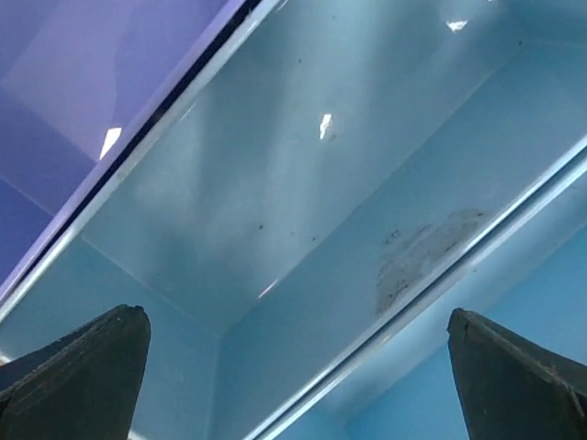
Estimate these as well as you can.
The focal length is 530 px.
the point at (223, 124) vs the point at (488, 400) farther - the point at (223, 124)
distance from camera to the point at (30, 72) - 18.1 cm
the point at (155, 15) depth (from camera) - 17.6 cm
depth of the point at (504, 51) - 18.3 cm
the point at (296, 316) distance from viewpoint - 17.7 cm
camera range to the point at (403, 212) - 17.0 cm
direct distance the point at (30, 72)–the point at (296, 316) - 12.2 cm
